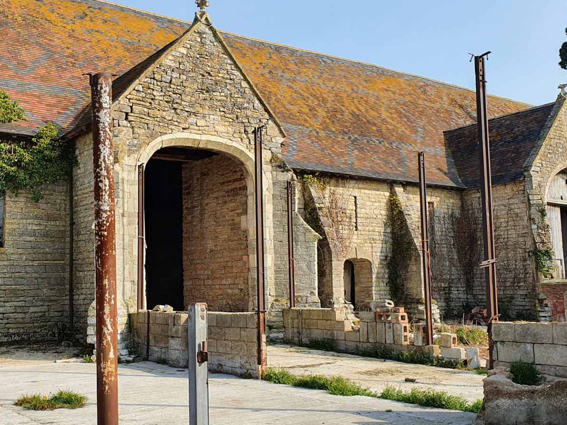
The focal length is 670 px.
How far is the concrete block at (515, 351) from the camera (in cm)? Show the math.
Edges: (495, 352), (534, 354)
Real size ≈ 39.8 cm
Size in pixels = √((534 − 495)² + (354 − 352)²) = 39 px
Distance from the camera = focal length × real size / size in pixels = 670 × 39.8 / 39 = 683.7 cm
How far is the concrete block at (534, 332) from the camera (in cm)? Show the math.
Edges: (515, 329), (552, 331)
Real size ≈ 37.3 cm
Size in pixels = √((552 − 515)² + (331 − 329)²) = 37 px
Distance from the camera = focal length × real size / size in pixels = 670 × 37.3 / 37 = 675.4 cm
